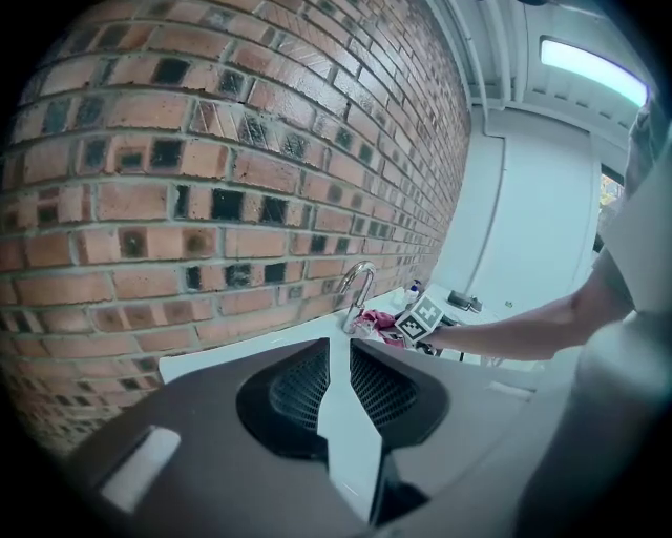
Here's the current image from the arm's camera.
[INFO] the surface at 403,202 depth value (centimetres): 53.3
[INFO] spatial distance the surface at 261,209 to the surface at 433,254 (centimetres): 128.1
[INFO] the surface at 433,254 camera depth (centimetres): 115.8
